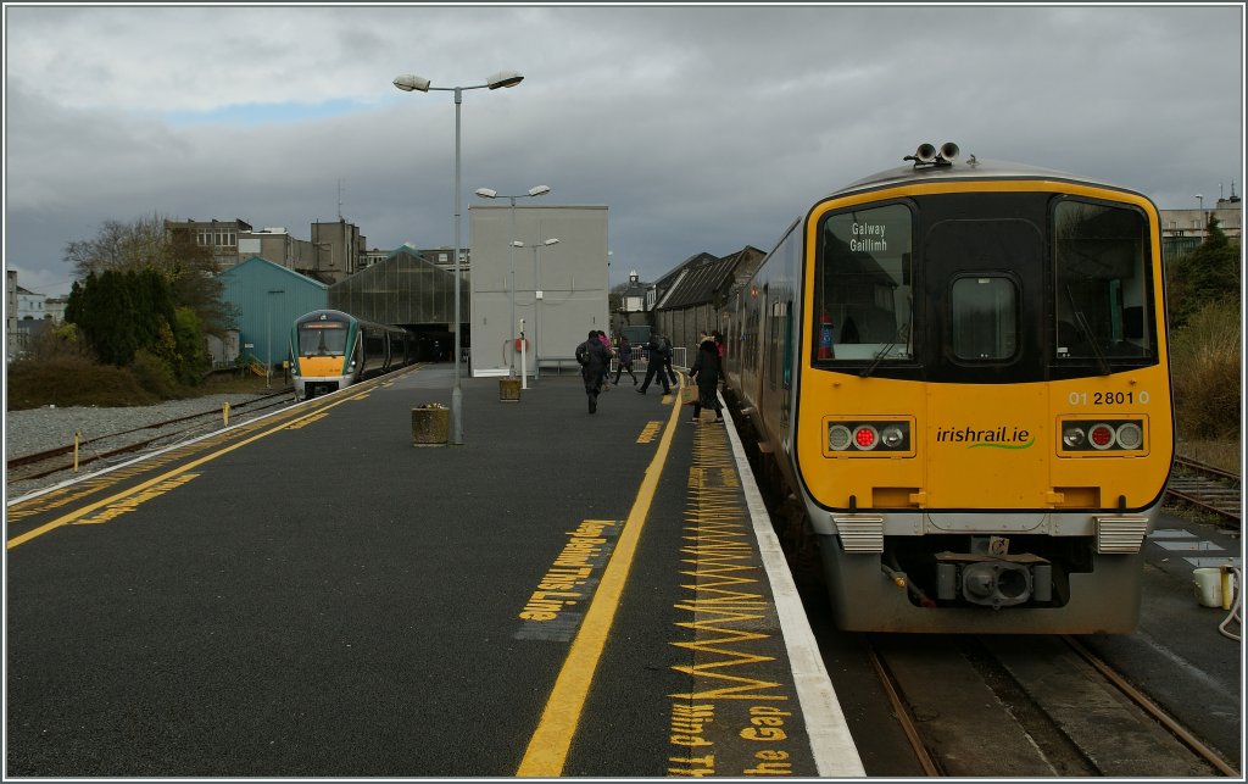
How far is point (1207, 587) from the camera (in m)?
8.531
